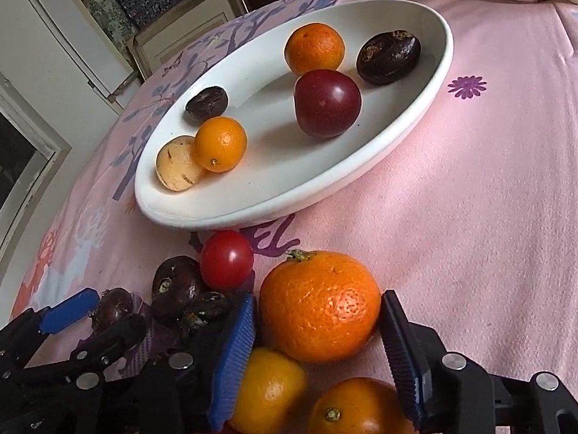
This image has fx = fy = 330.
The distance from the camera to the smaller orange seen at (x=360, y=430) is 7 cm.
The large tangerine seen at (x=320, y=313) lies at roughly 10 cm from the camera.
The large tangerine seen at (x=320, y=313) is roughly 4 cm across.
The camera's distance to the cherry tomato seen at (x=227, y=260) comes out to 16 cm.
Along the camera's viewing axis, the white oval platter seen at (x=386, y=131) is 13 cm out.
